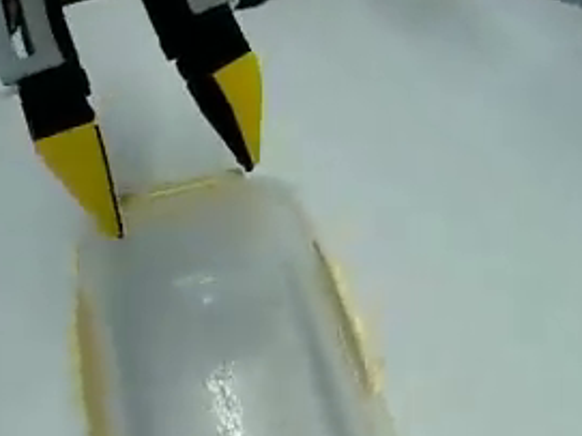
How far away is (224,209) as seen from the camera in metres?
0.301

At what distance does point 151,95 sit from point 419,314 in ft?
0.944

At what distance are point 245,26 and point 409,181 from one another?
26.6 centimetres

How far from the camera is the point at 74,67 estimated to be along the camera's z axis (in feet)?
0.438

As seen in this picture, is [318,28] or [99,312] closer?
[99,312]

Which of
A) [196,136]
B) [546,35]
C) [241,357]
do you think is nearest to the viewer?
[241,357]

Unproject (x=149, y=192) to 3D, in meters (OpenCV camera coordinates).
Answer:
(-0.098, -0.020, 0.307)

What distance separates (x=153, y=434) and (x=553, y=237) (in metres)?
0.311

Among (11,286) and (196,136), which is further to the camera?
(196,136)

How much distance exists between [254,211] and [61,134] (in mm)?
175

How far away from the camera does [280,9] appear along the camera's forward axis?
0.502 m

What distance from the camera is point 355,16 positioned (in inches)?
19.79

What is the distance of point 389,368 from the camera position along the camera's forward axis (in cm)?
23.9

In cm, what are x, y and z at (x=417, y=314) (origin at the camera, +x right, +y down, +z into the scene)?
(7.7, 5.6, 26.1)

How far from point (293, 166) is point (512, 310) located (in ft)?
0.597

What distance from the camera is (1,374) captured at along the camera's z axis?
0.217 m

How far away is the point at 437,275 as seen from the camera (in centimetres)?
27.9

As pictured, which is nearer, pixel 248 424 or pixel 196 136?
pixel 248 424

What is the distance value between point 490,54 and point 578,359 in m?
0.370

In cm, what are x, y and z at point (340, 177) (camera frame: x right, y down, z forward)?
(3.6, -3.0, 32.7)

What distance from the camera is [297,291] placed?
0.265 m

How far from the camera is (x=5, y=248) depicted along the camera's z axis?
27.5cm

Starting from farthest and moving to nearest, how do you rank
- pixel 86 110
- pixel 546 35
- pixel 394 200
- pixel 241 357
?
pixel 546 35 > pixel 394 200 > pixel 241 357 > pixel 86 110
